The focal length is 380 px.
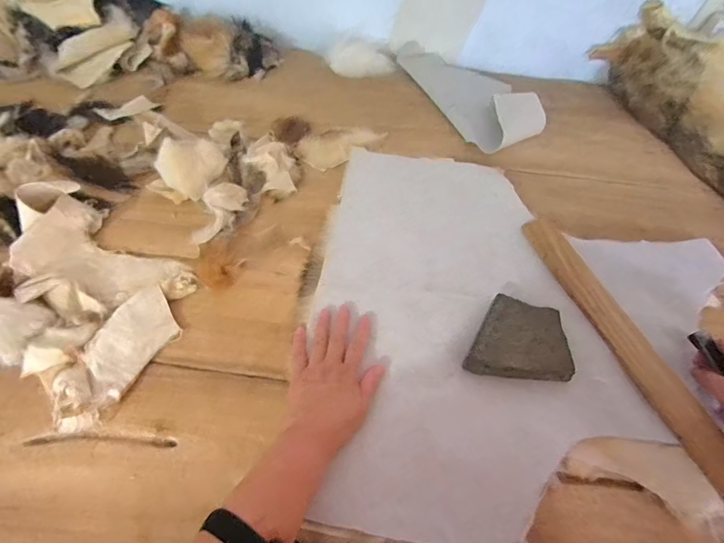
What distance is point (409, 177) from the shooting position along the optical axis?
645 mm

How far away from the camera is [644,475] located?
42.5cm

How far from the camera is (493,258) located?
0.571 meters

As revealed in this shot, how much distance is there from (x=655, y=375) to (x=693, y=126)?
0.502 m

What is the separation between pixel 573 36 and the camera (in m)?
0.798

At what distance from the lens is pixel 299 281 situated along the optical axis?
0.547 meters

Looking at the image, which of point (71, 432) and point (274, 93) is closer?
point (71, 432)

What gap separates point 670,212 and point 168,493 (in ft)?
2.698

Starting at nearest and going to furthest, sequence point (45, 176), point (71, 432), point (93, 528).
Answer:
point (93, 528), point (71, 432), point (45, 176)

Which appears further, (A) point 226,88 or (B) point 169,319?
(A) point 226,88

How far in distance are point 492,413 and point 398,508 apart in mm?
152

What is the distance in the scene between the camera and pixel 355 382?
0.456m

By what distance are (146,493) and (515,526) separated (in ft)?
1.297

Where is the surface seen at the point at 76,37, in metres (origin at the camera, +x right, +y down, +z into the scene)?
(-0.547, -0.449, 0.726)

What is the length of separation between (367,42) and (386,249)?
0.522 metres

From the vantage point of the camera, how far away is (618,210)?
0.631m

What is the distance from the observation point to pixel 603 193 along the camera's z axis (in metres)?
0.648

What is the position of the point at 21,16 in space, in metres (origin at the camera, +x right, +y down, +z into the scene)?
(-0.656, -0.491, 0.729)

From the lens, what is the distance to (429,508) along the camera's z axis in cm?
40.2

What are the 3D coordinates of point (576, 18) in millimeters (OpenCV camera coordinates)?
(440, -518, 777)

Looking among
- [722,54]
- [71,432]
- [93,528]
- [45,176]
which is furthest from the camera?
[722,54]

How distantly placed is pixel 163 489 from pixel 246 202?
396 mm

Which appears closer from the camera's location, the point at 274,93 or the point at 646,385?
the point at 646,385
